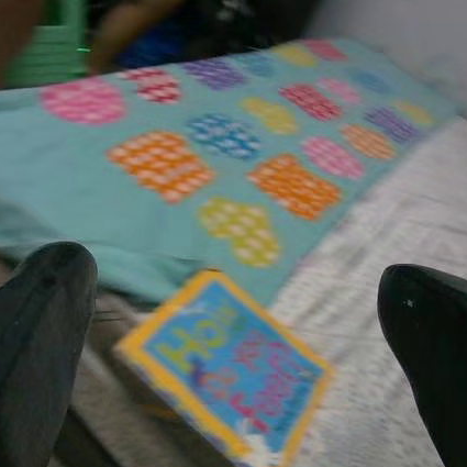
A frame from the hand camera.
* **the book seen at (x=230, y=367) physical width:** 0.185 m
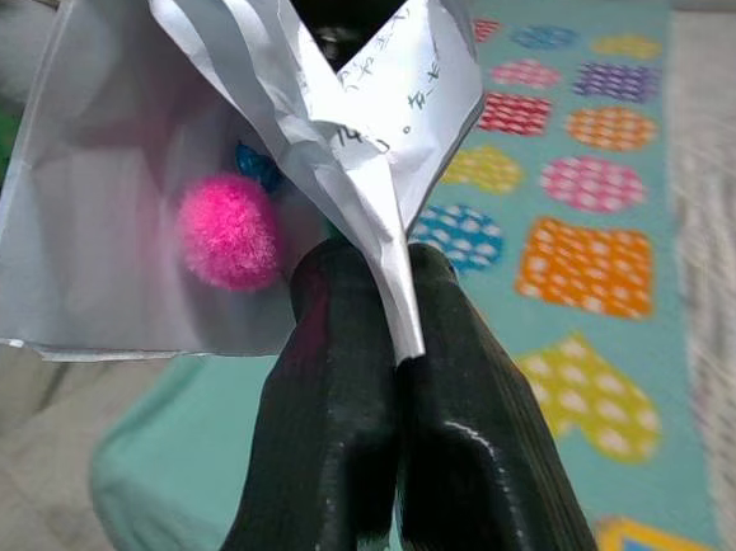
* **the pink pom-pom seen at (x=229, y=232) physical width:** 0.018 m
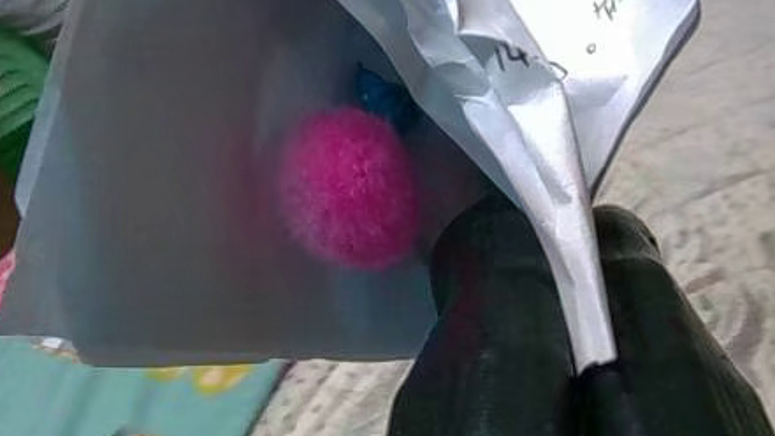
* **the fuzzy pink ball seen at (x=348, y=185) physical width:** 0.019 m
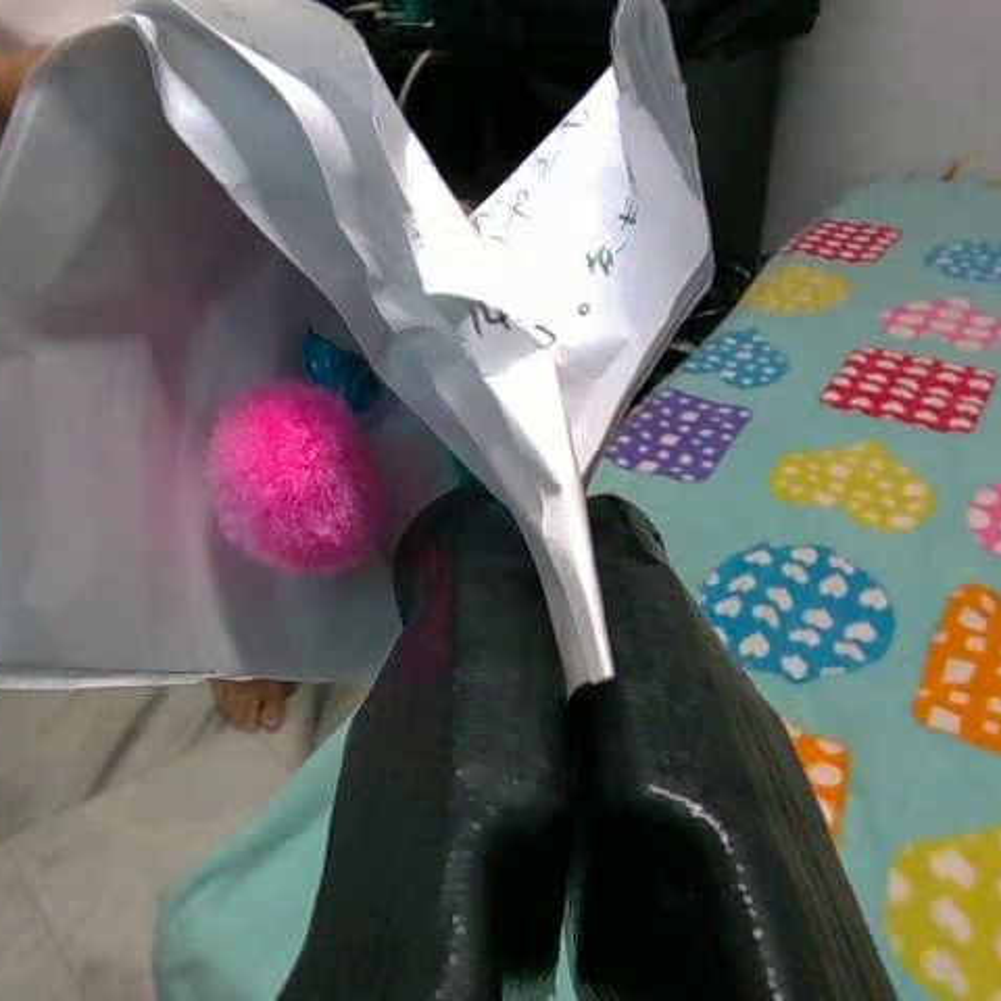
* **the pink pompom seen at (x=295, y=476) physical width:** 0.020 m
